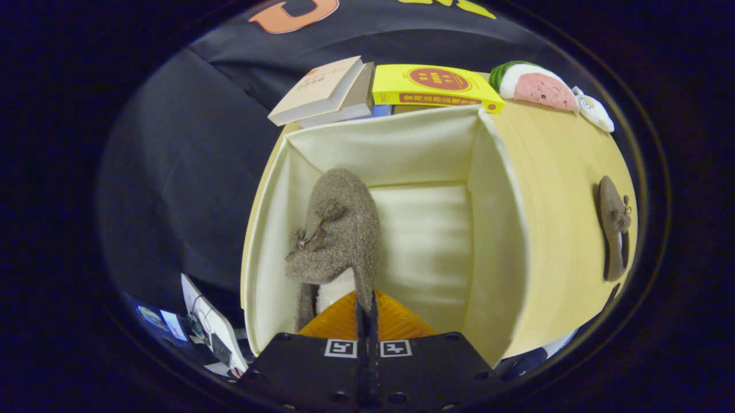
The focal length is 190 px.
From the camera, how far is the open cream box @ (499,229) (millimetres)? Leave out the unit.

116

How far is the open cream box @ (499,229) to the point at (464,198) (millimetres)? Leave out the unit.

128

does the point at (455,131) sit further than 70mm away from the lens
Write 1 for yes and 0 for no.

1

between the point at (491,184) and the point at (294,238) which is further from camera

point at (294,238)

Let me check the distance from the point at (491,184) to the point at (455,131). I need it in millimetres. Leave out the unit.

59

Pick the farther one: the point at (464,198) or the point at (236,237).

point at (236,237)

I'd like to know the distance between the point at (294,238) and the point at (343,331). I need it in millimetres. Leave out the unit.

120

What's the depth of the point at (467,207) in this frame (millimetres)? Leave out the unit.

228

